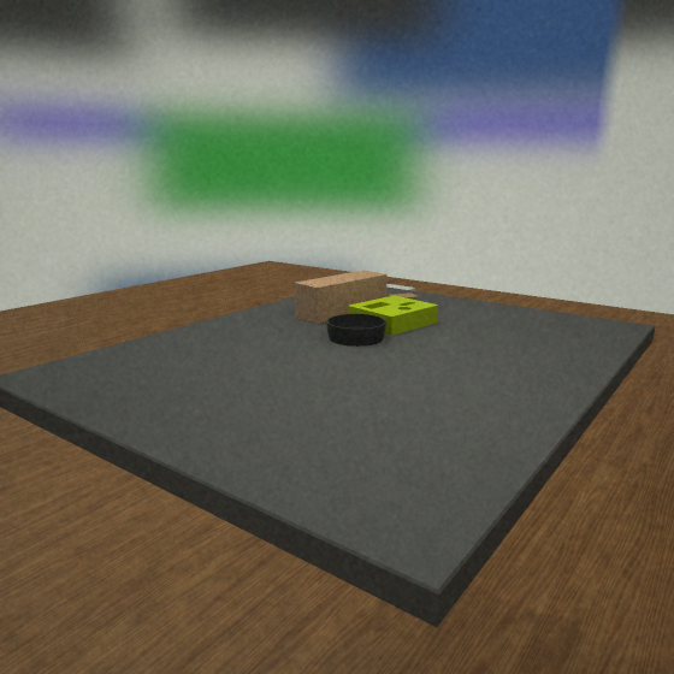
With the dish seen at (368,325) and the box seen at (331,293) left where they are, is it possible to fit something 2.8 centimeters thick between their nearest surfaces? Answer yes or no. yes
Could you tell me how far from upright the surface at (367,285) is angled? approx. 1°
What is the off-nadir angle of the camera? approx. 73°
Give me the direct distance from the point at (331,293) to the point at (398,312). approx. 12.8 centimeters
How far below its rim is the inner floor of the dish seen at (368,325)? approx. 2.1 centimeters
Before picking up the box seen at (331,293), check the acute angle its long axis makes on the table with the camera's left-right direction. approx. 44°
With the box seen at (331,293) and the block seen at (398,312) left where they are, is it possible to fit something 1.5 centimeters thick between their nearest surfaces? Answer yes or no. yes
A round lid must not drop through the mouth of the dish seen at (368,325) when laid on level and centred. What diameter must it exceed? approx. 8.8 centimeters
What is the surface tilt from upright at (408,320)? approx. 0°
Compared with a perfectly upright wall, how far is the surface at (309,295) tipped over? approx. 0°
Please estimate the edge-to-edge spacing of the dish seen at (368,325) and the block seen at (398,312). approx. 0.6 centimeters
